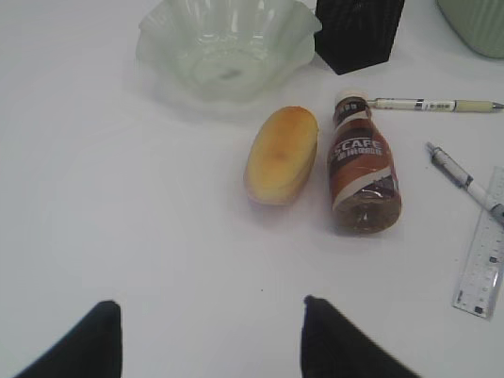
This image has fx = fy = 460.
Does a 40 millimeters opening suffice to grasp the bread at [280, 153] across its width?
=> nope
